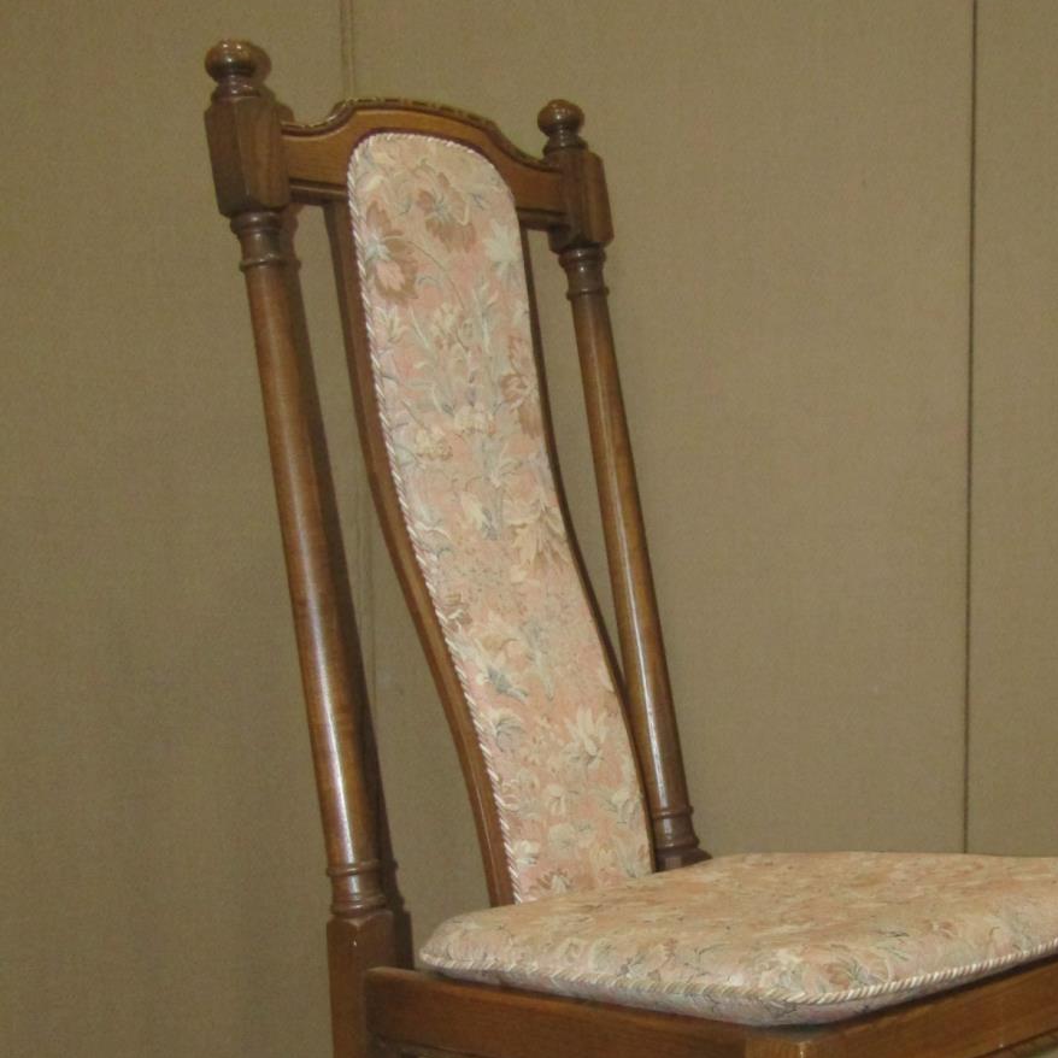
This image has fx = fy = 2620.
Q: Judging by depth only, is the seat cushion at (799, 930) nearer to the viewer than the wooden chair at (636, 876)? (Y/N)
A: Y
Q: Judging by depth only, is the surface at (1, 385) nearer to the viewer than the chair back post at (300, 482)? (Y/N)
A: N
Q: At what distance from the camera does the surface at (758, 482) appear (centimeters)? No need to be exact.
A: 227 centimeters
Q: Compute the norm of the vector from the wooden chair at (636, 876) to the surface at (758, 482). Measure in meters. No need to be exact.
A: 0.44 meters
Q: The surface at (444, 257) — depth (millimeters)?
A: 1959 millimeters
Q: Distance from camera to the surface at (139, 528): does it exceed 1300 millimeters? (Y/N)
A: Y
